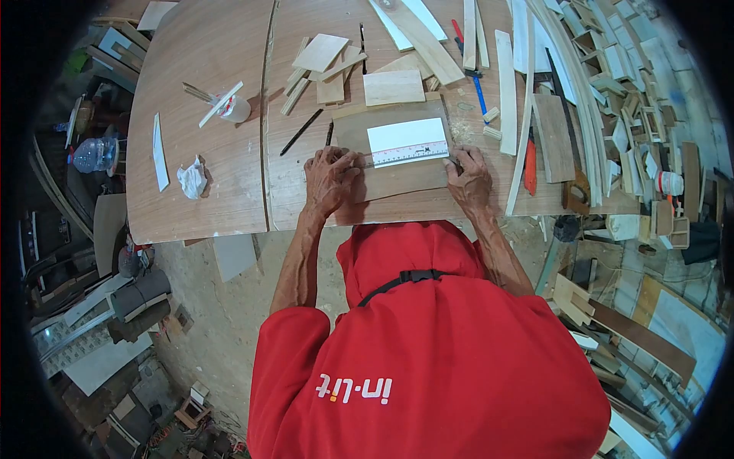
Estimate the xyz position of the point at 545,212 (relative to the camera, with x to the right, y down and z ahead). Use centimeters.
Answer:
(41.9, -6.3, 48.8)

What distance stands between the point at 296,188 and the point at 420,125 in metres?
0.304

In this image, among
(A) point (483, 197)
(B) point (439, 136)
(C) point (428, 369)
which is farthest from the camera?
(B) point (439, 136)

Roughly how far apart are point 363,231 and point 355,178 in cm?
13.6

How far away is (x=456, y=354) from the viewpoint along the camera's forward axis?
0.610 ft

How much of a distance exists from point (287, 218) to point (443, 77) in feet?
1.544

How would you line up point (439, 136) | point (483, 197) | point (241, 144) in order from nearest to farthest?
point (483, 197), point (439, 136), point (241, 144)

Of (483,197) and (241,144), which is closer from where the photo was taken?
(483,197)

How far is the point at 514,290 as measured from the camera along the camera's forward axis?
1.115 ft

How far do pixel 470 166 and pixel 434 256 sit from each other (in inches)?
6.93

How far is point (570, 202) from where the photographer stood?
0.454m

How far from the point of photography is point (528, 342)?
0.207 meters

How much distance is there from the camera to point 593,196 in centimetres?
44.8

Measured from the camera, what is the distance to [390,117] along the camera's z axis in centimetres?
44.2

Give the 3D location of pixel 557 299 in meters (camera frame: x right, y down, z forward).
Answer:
(1.296, 0.452, 1.310)

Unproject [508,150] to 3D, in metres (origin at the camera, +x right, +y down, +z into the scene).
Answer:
(0.294, -0.199, 0.453)

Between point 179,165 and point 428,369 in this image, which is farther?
point 179,165

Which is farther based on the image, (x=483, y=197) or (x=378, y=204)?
(x=378, y=204)

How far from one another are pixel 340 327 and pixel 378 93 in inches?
17.56

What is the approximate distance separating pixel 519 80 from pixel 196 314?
2.447 m

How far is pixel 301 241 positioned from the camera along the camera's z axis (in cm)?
39.4

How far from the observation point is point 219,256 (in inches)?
54.25

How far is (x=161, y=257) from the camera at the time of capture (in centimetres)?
140.9
